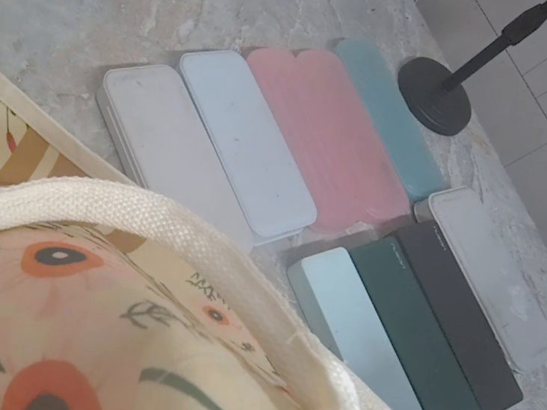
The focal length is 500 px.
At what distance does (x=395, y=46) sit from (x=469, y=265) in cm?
32.3

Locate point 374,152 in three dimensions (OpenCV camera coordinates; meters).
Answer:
(0.108, -0.056, 0.659)

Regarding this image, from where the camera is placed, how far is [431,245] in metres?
0.629

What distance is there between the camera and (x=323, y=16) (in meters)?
0.746

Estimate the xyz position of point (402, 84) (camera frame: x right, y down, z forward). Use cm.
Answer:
(15.9, -14.9, 76.0)

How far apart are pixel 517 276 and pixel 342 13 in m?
0.395

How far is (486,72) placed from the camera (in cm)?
89.4

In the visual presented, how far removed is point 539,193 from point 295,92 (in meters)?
0.437

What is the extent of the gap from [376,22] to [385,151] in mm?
238

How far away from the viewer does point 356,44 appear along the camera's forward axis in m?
0.744

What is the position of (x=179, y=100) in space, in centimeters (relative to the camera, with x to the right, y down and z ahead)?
(-9.6, -9.6, 49.3)

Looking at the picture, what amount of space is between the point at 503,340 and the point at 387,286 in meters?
0.172

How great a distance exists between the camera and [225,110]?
0.527m

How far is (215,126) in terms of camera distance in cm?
51.0

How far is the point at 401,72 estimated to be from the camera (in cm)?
77.3

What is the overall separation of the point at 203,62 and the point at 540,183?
562 mm

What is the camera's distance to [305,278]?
0.512m

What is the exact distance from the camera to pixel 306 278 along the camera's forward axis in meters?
0.511
